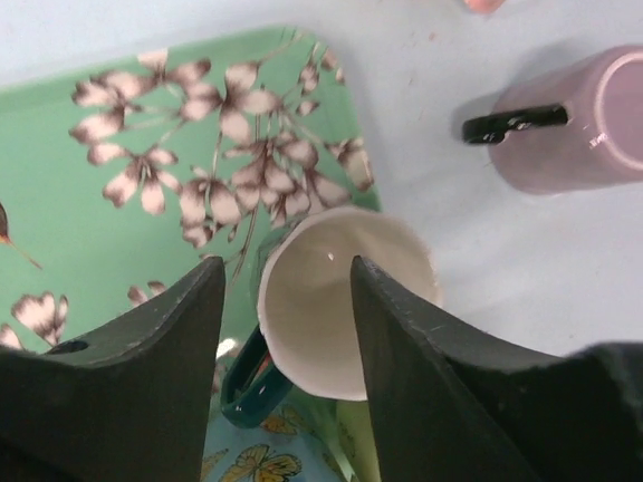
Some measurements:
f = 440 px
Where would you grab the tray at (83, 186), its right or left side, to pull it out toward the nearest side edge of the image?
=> left
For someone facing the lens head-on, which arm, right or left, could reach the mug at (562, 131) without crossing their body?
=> left
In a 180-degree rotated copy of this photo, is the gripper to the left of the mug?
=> no
